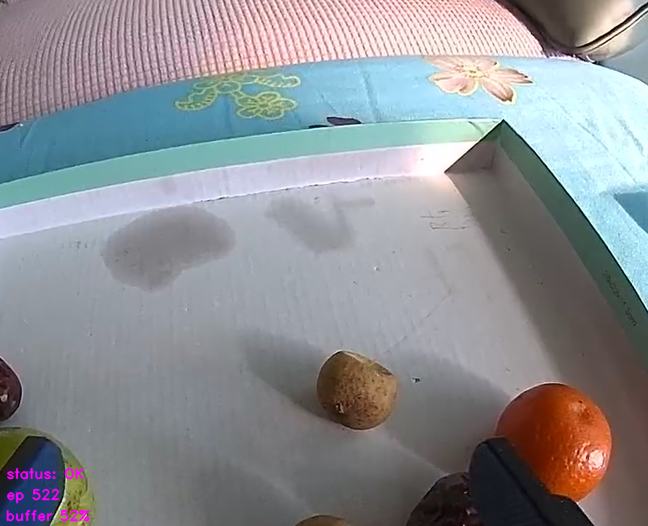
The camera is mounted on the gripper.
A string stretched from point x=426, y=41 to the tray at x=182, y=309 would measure 345 mm.
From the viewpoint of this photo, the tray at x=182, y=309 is 197 mm away.
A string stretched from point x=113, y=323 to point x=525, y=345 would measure 165 mm.
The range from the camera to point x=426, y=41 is 419 mm.
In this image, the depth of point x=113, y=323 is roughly 191 mm.
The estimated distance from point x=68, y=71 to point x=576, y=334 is 412 mm.
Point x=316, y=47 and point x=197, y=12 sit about 123 mm from each other.
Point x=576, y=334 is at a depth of 192 mm.
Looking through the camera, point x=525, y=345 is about 189 mm away.
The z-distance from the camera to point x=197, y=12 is 417 mm.
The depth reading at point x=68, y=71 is 371 mm.
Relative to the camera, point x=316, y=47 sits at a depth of 393 mm.
